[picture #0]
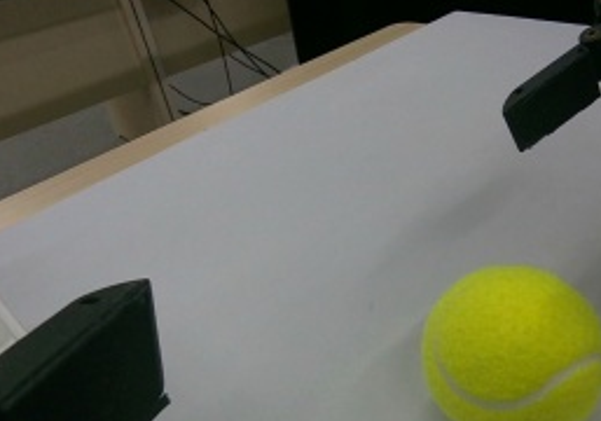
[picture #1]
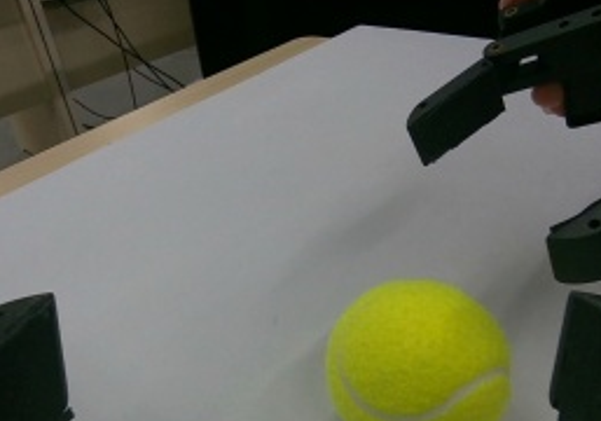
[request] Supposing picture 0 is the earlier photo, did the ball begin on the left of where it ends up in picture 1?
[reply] no
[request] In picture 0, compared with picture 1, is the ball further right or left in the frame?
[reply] right
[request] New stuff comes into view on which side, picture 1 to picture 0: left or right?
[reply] left
